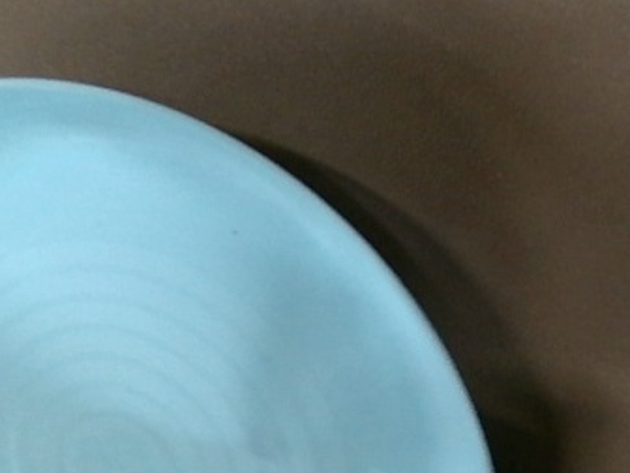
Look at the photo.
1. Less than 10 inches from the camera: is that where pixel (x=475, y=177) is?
yes
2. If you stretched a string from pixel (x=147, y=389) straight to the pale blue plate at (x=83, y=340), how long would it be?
0.7 inches
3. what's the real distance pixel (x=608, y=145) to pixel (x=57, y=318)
4.8 inches
